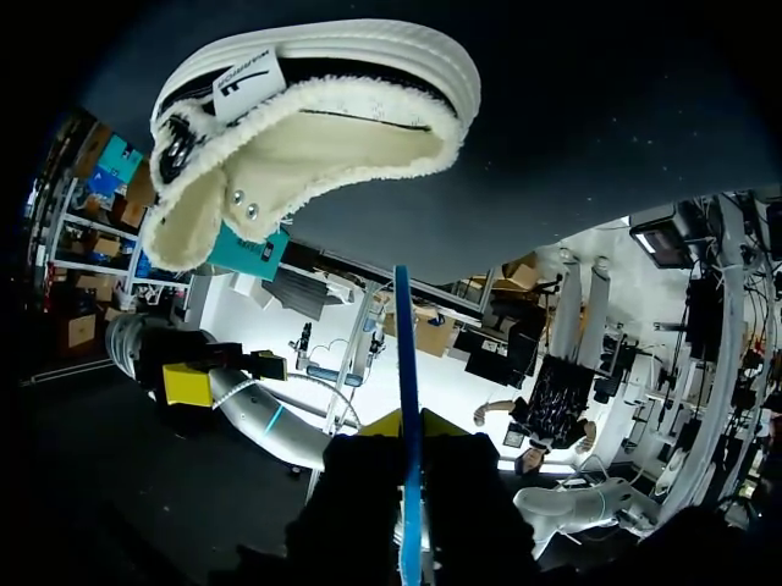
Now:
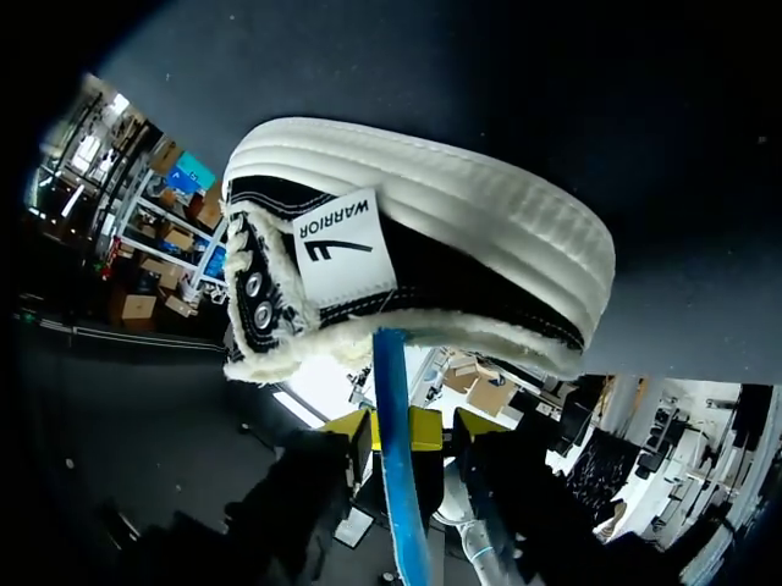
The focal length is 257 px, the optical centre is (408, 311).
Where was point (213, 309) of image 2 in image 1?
[149, 310]
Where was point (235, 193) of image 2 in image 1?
[165, 107]
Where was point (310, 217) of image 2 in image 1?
[227, 74]
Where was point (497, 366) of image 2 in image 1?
[433, 304]
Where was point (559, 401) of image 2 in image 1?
[502, 335]
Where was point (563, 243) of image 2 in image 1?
[411, 40]
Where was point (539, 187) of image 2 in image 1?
[394, 23]
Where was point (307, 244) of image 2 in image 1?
[222, 89]
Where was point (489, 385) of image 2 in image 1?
[429, 326]
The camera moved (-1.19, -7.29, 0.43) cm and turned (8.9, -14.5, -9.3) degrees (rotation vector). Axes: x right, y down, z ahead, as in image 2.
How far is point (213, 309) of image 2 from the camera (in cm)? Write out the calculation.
Same point in image 1: (149, 310)
Lens distortion: too large to triangulate
Estimated depth ~ 305.1 cm
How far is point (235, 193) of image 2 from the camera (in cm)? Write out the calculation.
Same point in image 1: (165, 107)
Lens distortion: too large to triangulate
Estimated depth ~ 11.4 cm
